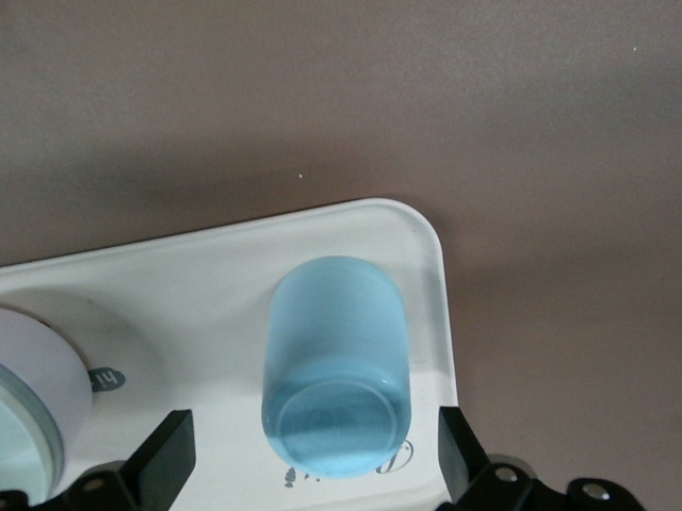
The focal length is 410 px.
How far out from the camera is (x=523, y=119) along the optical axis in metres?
0.201

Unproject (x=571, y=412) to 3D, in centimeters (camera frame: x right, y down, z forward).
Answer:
(14.8, 9.9, 26.6)

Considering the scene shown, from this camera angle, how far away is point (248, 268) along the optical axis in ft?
0.728

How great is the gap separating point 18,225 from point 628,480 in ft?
1.356

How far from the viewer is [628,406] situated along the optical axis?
0.266 m

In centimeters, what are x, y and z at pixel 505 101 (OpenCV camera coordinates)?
(7.8, -7.7, 19.8)

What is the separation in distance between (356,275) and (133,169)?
4.79 inches

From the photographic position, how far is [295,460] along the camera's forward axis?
154 millimetres

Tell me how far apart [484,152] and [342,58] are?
8.3 cm

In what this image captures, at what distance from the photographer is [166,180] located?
0.205 m

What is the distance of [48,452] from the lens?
0.185 m

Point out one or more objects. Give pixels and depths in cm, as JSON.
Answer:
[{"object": "cream tray", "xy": [212, 286], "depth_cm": 22.4}, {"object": "light blue cup", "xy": [339, 366], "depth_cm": 14.9}]

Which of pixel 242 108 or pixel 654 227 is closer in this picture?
pixel 242 108

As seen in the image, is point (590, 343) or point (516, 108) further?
point (590, 343)

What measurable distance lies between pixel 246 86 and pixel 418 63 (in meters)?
0.080

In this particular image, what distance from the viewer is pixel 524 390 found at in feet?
0.847

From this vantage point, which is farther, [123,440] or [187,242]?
[123,440]

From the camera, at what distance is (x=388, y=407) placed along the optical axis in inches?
5.90
